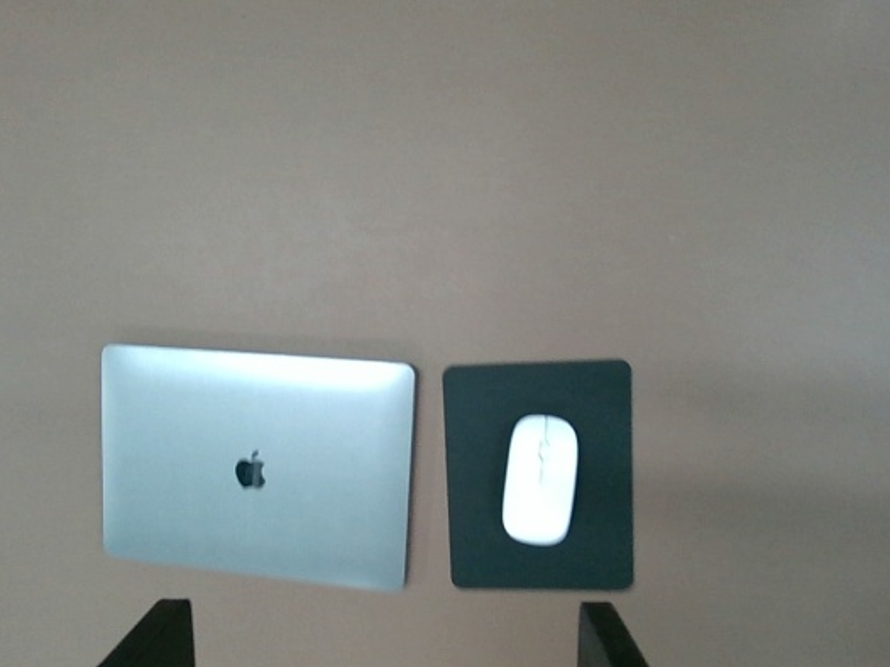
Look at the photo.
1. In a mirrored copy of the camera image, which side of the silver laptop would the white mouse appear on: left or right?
left
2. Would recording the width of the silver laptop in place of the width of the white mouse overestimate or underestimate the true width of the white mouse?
overestimate
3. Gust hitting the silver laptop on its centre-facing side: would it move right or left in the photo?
left
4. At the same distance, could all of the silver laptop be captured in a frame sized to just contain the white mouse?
no
